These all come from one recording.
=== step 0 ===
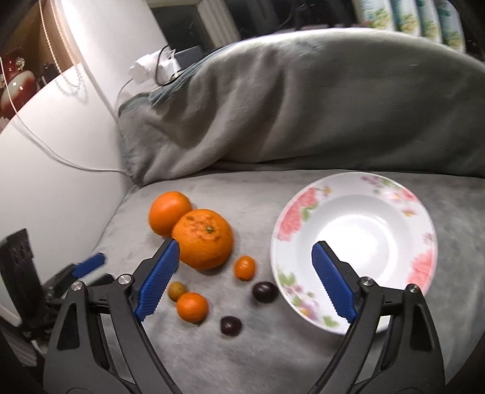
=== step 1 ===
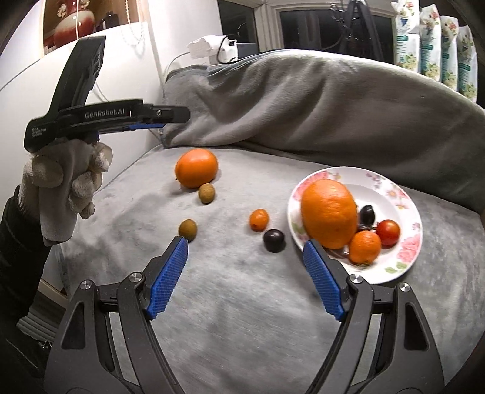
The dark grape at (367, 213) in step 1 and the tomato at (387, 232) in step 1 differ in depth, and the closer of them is the tomato.
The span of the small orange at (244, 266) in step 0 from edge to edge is 25 mm.
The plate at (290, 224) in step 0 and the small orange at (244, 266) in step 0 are 68 mm apart.
